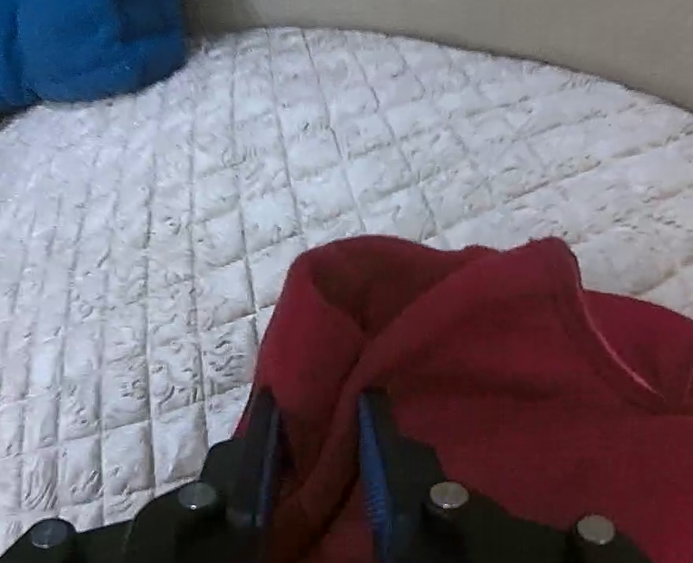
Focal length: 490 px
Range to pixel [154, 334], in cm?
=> Around 23.9cm
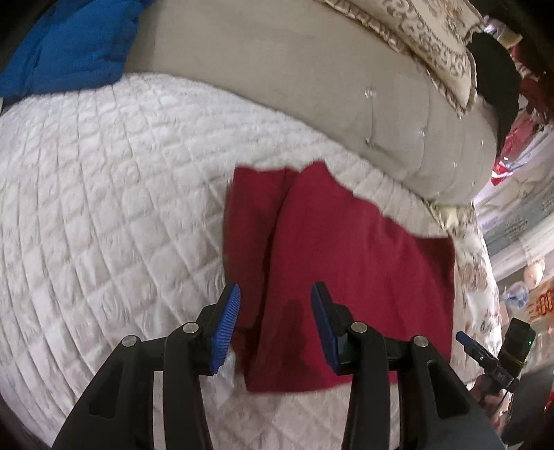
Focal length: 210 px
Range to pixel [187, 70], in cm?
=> Around 28.6cm
